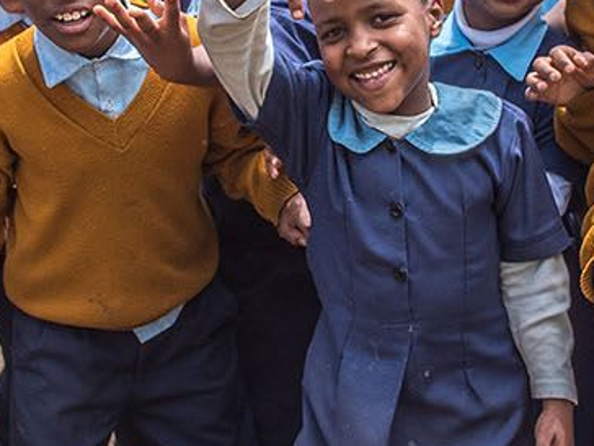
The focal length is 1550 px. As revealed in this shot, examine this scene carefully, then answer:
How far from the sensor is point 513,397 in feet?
8.83

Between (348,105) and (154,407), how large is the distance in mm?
834

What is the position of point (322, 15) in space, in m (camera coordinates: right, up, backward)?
(0.04, 0.34, -2.54)

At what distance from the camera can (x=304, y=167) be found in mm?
2671

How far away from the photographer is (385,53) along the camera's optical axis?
255cm

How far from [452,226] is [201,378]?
75 centimetres

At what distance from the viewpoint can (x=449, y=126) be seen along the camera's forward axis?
8.62 ft

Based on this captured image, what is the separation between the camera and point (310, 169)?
2.67 meters

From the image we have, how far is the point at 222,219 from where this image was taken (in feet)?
11.1

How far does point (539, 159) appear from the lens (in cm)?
270

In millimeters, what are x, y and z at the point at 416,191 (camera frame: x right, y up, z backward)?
(202, 53, -2596)

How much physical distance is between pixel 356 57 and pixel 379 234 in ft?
0.99

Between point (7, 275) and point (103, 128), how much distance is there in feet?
1.25

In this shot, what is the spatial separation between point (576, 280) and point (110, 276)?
0.94 meters

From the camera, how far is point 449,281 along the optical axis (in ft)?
8.60

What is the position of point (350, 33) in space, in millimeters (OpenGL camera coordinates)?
(88, 315, -2554)

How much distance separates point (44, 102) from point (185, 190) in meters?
0.32

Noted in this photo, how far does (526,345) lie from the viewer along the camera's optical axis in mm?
2692
